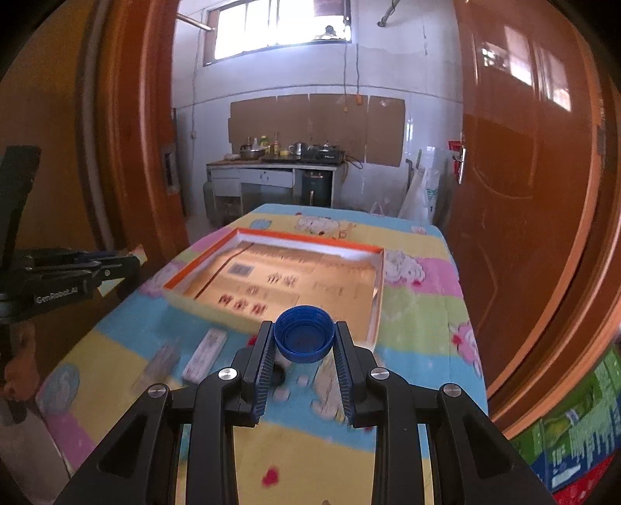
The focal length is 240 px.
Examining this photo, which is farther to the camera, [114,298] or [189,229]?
[189,229]

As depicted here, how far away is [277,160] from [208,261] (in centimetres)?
163.8

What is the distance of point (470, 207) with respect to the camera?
2.573 feet

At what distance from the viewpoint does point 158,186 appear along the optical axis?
37.3 cm

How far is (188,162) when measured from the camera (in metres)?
2.59

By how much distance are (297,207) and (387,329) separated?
52.1 centimetres

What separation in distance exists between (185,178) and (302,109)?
1.77m

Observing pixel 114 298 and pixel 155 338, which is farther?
pixel 114 298

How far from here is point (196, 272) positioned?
0.38m

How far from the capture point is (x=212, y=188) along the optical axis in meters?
2.11

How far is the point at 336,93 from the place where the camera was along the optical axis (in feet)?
5.84

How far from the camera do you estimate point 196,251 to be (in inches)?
18.16

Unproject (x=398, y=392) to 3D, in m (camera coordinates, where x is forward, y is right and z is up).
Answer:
(0.063, 0.029, -0.039)

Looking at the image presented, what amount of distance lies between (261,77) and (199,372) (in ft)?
8.66

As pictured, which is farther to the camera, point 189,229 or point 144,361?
point 189,229

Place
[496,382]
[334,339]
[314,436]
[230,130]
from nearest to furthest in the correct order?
[334,339]
[314,436]
[496,382]
[230,130]

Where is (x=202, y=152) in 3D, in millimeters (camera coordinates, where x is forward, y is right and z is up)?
(2471, -1255, 1370)

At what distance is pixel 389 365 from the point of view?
0.24 metres

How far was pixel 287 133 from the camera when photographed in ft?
6.95

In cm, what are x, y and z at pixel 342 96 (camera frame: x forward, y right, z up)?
(178.5, 33.4, 156.0)

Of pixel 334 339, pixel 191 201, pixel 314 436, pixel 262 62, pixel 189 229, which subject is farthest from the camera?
pixel 191 201

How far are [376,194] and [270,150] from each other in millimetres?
1125

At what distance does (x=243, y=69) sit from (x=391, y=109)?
159.0 cm
